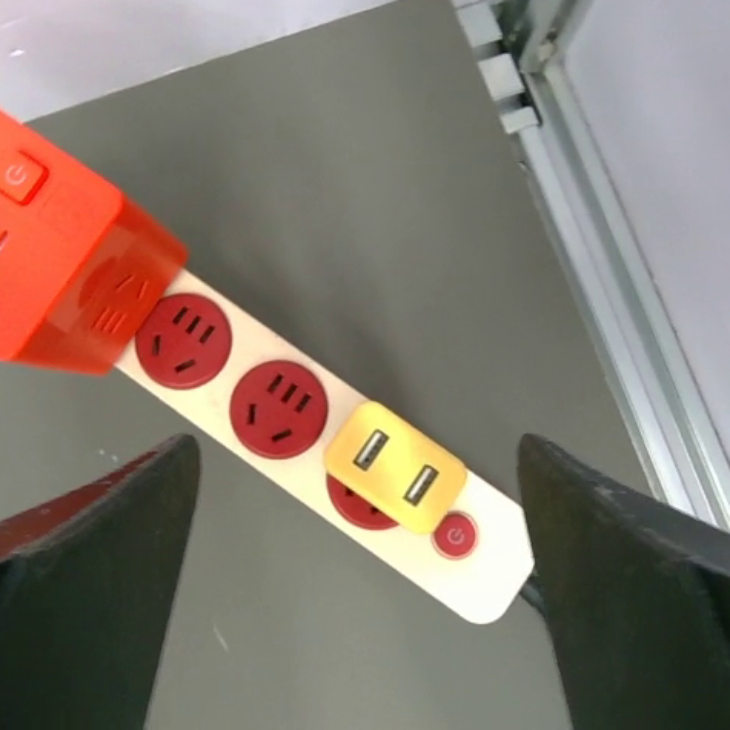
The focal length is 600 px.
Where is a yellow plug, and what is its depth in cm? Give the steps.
Position in the image: (384, 460)
Edges: (341, 430), (449, 506)
Span in the image = √((449 - 341)² + (506 - 430)²) = 132 px
True span ≈ 4.0 cm
Distance from the camera = focal length × true span / span in the image = 600 × 4.0 / 132 = 18.2 cm
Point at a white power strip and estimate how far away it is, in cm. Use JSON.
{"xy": [477, 580], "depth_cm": 22.1}
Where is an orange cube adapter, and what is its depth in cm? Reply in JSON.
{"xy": [9, 238], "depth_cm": 16.3}
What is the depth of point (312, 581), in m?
0.25
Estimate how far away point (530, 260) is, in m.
0.27
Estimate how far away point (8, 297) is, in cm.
16.2
